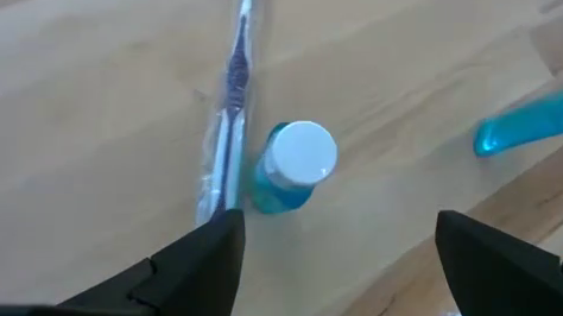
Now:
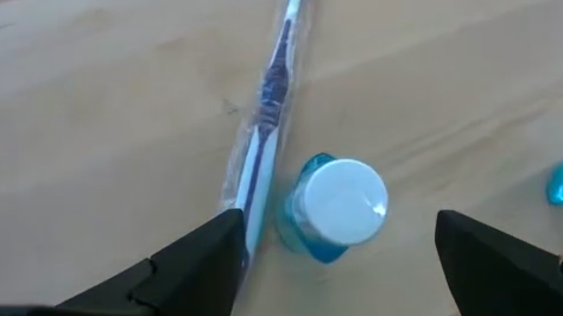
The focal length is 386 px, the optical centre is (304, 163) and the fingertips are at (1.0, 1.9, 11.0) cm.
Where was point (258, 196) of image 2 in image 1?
[232, 169]
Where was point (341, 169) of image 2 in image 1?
[298, 129]
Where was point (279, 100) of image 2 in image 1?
[243, 86]
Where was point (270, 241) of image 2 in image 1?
[246, 206]
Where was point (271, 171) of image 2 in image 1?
[241, 146]
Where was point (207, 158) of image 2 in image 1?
[182, 142]
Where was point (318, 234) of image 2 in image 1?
[287, 180]
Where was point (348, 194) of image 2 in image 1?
[306, 147]
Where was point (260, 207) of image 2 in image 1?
[235, 178]
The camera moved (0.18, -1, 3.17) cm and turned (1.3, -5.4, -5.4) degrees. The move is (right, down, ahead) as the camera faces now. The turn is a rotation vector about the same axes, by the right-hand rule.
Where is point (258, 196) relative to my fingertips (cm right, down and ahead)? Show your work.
In image 1: (232, 169)
Lens distortion: small
Corrected for the turn = (232, 169) rotated by (-1.3, 5.4, 5.4) degrees = (268, 173)
Shift in y = 173 - 196 = -23 px
Pixels from centre = 173 - 163 = 10 px
Depth = (focal length * move down - pixels from centre * move ahead) / shift = (386 * (-1) - 10 * 3.17) / (-23) = (-386 - 31.7) / (-23) = -417.7 / (-23) = 18.2 cm
Right of the camera = (x - centre x) * depth / focal length = (258 - 304) * 18.2 / 386 = -2.2 cm
Down from the camera = (y - centre y) * depth / focal length = (196 - 163) * 18.2 / 386 = 1.6 cm
From the fingertips = (right, down, depth) - fingertips = (-2.2, 1.6, 18.2) - (1.0, 1.9, 11.0) = (-3.2, -0.3, 7.2) cm
Would closing now pinch that exact spot? no
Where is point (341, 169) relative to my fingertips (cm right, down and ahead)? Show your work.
In image 1: (298, 129)
Lens distortion: small
Corrected for the turn = (298, 129) rotated by (-1.3, 5.4, 5.4) degrees = (337, 139)
Shift in y = 139 - 169 = -30 px
Pixels from centre = 139 - 163 = -24 px
Depth = (focal length * move down - pixels from centre * move ahead) / shift = (386 * (-1) - (-24) * 3.17) / (-30) = (-386 - (-76.08)) / (-30) = -309.92 / (-30) = 10.3 cm
Right of the camera = (x - centre x) * depth / focal length = (341 - 304) * 10.3 / 386 = 1.0 cm
Down from the camera = (y - centre y) * depth / focal length = (169 - 163) * 10.3 / 386 = 0.2 cm
From the fingertips = (right, down, depth) - fingertips = (1.0, 0.2, 10.3) - (1.0, 1.9, 11.0) = (0.0, -1.7, -0.7) cm
Would closing now pinch that exact spot? no
